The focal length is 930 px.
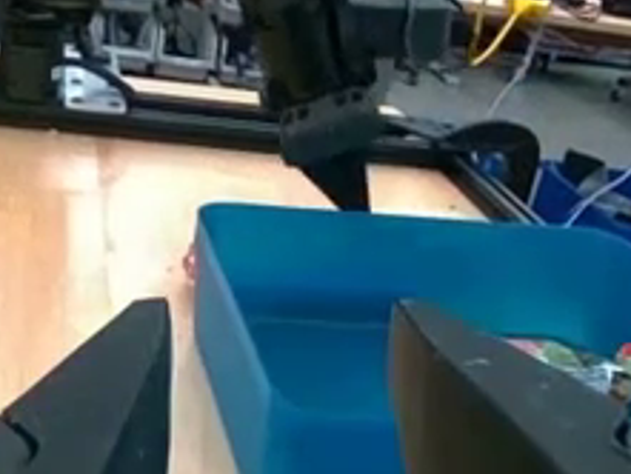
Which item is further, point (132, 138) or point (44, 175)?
point (132, 138)

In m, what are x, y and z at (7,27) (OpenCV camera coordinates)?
(-0.242, -0.165, 0.692)

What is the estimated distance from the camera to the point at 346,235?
52.1cm

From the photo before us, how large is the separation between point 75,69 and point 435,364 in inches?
30.02

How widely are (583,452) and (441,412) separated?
21 mm

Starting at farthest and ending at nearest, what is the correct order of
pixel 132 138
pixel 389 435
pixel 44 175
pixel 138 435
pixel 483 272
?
pixel 132 138 > pixel 44 175 > pixel 483 272 > pixel 389 435 > pixel 138 435

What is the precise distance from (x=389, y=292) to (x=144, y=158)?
266 millimetres

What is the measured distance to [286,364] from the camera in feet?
1.622

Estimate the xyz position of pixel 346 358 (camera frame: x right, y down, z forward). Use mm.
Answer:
(15, 65, 511)

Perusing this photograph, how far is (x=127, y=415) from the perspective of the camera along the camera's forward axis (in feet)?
0.243

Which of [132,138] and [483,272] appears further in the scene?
[132,138]

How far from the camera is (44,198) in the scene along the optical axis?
0.609 meters

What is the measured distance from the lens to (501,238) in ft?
1.809

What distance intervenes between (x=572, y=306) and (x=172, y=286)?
0.238 metres

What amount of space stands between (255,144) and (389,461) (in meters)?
0.469

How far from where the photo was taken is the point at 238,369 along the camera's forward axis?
392mm

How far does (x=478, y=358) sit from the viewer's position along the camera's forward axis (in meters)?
0.092

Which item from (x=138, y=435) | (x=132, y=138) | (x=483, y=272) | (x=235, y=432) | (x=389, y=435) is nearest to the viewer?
(x=138, y=435)

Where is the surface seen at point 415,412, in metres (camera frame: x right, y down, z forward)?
(0.010, 0.018, 0.100)

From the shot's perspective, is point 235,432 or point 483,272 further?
point 483,272

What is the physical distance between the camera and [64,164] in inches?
26.55

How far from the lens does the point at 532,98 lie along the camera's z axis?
3983 mm

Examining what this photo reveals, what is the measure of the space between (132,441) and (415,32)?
0.449 meters
